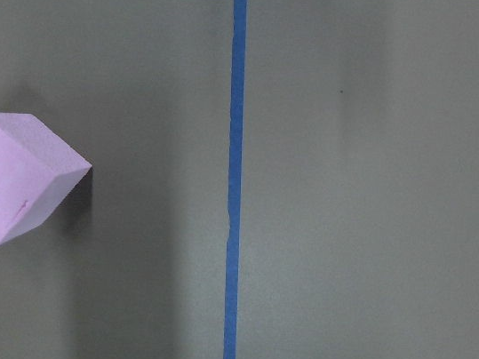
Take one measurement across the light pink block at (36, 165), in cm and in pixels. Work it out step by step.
Actual size ≈ 8.0 cm
Edges: (36, 118), (36, 227)
Size in pixels = 227 - 118 = 109 px
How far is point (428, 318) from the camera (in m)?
0.34
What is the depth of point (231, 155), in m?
0.32
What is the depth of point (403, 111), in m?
0.32
